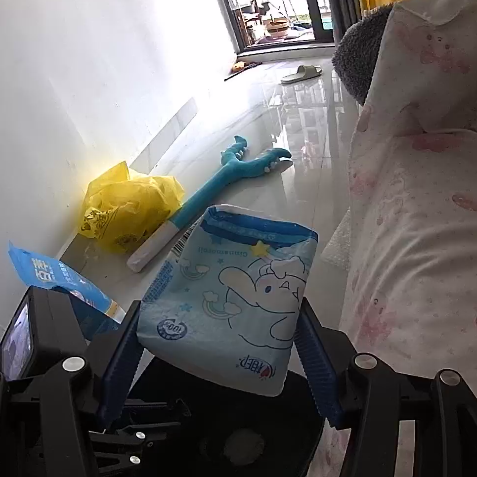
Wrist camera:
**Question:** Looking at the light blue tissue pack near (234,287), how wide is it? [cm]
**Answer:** 5.8

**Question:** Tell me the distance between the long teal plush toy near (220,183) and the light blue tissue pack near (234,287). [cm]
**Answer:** 88.8

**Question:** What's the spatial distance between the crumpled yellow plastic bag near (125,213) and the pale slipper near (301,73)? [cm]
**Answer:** 127.1

